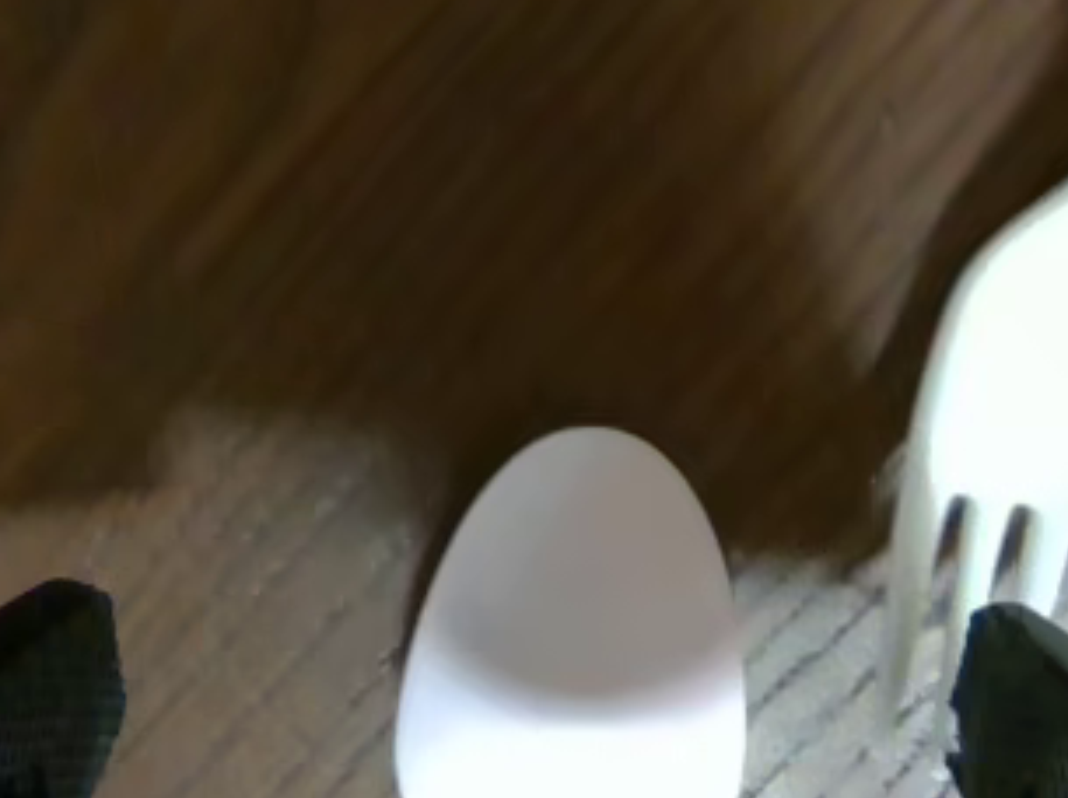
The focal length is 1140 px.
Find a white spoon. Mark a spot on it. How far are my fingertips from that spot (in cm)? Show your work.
Where the fingertips would meet: at (526, 685), depth ≈ 9.5 cm
White spoon: at (576, 722), depth ≈ 11.5 cm
Ahead = object depth − fingertip depth = 11.5 − 9.5 = 2.0 cm
Right of the fingertips ≈ 0.5 cm
Down from the fingertips ≈ 1.1 cm
Straight-line distance = √(ahead² + right² + down²) = √(2.0² + 0.5² + 1.1²) = 2.3 cm
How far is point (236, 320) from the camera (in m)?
0.112
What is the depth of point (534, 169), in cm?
10.7
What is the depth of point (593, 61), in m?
0.105
